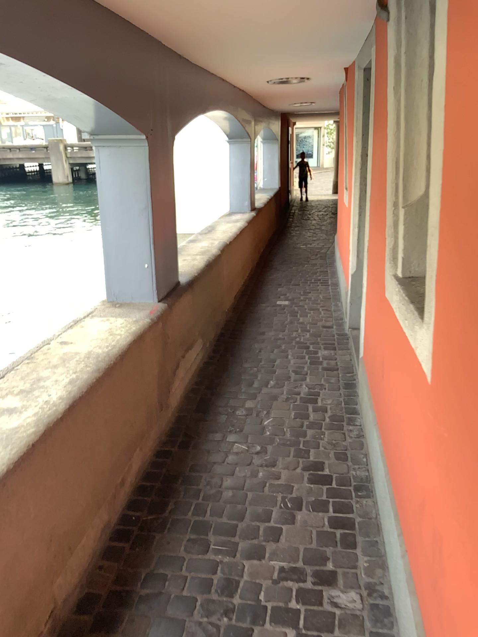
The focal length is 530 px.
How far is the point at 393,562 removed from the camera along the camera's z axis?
1.77 m

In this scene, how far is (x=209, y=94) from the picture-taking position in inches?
156

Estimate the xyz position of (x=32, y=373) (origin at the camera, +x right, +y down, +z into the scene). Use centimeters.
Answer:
(-77, 23, 200)

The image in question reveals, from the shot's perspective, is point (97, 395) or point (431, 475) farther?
point (97, 395)

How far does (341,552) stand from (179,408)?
137 centimetres

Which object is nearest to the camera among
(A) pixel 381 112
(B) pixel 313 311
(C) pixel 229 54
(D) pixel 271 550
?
(D) pixel 271 550

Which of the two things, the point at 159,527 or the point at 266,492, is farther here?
the point at 266,492

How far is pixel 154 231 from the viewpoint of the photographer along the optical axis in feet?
9.59

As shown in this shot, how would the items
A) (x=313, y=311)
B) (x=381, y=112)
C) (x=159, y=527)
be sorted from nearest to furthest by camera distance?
(x=159, y=527) → (x=381, y=112) → (x=313, y=311)

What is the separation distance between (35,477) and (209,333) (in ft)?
7.95

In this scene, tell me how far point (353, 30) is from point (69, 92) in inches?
62.9

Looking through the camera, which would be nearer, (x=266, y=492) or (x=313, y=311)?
(x=266, y=492)

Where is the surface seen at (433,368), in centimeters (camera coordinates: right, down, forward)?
(44, 13, 119)

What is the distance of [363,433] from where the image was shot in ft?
8.80

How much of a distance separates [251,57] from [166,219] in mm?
1192

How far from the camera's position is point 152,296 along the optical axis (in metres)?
2.95

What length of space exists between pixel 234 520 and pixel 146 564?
1.29 feet

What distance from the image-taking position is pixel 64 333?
96.0 inches

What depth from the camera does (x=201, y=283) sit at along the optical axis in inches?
148

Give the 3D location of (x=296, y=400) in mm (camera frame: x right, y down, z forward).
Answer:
(344, 526, 3135)

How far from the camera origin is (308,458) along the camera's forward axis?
2.57 m

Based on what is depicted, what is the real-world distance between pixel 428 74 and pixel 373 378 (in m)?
1.39

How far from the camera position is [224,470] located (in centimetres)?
250
